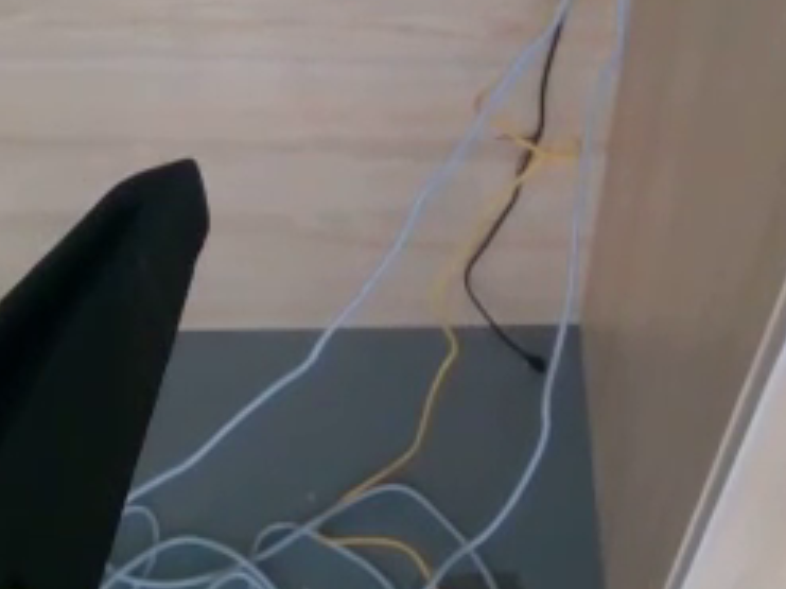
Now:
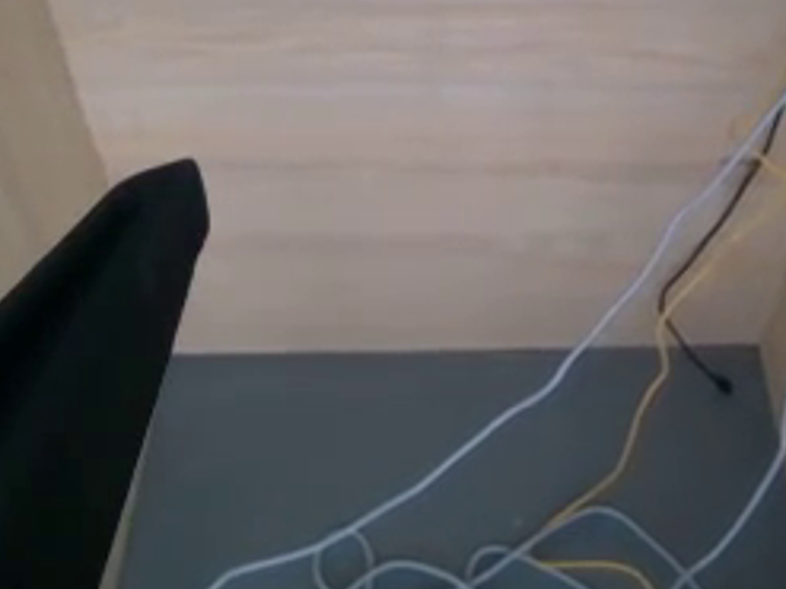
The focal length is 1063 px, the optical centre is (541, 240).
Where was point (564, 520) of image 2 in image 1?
[357, 497]
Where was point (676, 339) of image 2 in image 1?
[483, 318]
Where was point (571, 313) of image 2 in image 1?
[380, 291]
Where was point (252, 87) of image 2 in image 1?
[8, 59]
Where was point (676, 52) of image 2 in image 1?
[428, 24]
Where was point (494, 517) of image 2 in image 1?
[287, 493]
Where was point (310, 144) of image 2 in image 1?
[79, 118]
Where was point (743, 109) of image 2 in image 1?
[510, 83]
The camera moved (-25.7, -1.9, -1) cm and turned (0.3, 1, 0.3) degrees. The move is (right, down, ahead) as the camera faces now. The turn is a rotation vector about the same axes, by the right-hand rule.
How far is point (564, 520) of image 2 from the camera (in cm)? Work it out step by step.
Same point in image 1: (357, 497)
Lens distortion: small
With the camera's turn undone = (357, 497) rotated by (-0.3, -1, -0.3) degrees = (339, 505)
Shift in x = 339 − 564 = -225 px
Pixels from centre = 339 − 541 = -202 px
Depth = (focal length × move right − pixels from centre × move ahead) ÷ shift = (1063 × (-25.7) − (-202) × (-1)) ÷ (-225) = (-27319.1 − 202) ÷ (-225) = -27521.1 ÷ (-225) = 122.3 cm
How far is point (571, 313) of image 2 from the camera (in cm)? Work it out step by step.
Same point in image 1: (380, 291)
Lens distortion: small
With the camera's turn undone = (380, 291) rotated by (-0.3, -1, -0.3) degrees = (361, 298)
Shift in x = 361 − 571 = -210 px
Pixels from centre = 361 − 541 = -180 px
Depth = (focal length × move right − pixels from centre × move ahead) ÷ shift = (1063 × (-25.7) − (-180) × (-1)) ÷ (-210) = (-27319.1 − 180) ÷ (-210) = -27499.1 ÷ (-210) = 130.9 cm
